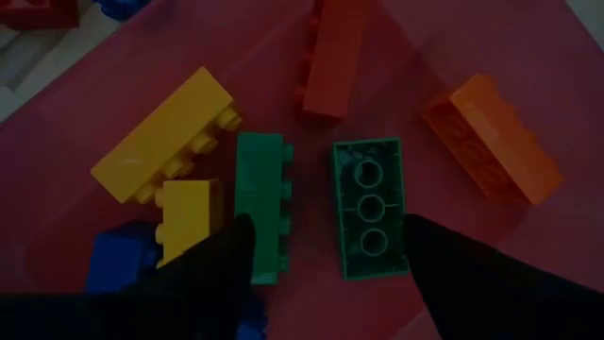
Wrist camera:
For my lab report, what is the width of the green brick at (368, 160)? No need to be exact.
roughly 31 millimeters
how big is the green brick at (368, 160) lengthwise
No need to be exact.
roughly 64 millimeters
Please report the distance between the lens and the green brick at (368, 160). No need to be exact.
roughly 140 millimeters
